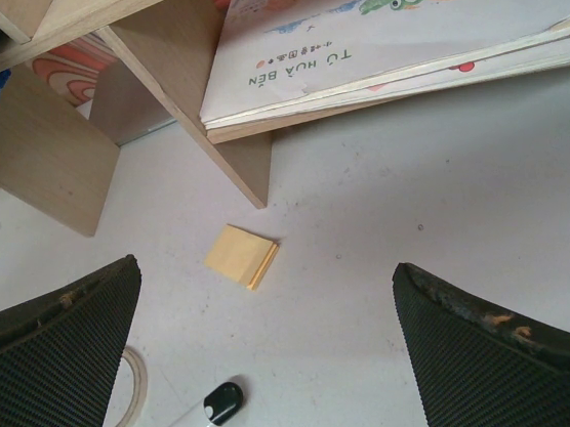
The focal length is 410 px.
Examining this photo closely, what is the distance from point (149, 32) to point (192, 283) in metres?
0.249

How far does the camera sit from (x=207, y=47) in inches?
14.55

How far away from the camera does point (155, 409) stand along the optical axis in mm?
376

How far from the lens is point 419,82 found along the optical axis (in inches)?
10.80

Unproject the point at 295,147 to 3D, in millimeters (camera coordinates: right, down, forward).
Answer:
(12, -75, 465)

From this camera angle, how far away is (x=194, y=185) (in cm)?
50.0

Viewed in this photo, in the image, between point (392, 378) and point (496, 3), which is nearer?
point (496, 3)

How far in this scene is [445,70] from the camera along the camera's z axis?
26.7 cm

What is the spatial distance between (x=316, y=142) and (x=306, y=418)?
11.02 inches

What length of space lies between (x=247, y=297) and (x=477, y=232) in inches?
8.45

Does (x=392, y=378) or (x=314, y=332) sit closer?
(x=392, y=378)

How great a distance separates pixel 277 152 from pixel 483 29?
257mm

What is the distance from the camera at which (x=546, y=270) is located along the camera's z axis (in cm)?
30.9

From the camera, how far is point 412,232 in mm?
364

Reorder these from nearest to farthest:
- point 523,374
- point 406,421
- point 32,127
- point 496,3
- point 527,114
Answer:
1. point 523,374
2. point 496,3
3. point 406,421
4. point 527,114
5. point 32,127

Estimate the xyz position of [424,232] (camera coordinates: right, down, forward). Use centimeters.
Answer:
(12.3, 1.7, 36.0)

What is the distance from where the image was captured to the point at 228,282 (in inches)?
16.26

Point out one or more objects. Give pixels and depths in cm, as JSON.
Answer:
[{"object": "bookshelf divider", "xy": [201, 75], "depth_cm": 35.2}]
